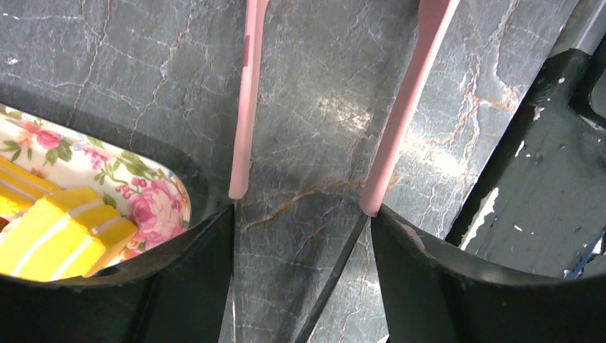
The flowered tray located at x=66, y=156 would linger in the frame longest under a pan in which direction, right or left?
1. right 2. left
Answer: 2. left
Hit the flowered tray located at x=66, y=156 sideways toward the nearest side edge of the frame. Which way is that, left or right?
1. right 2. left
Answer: 2. left
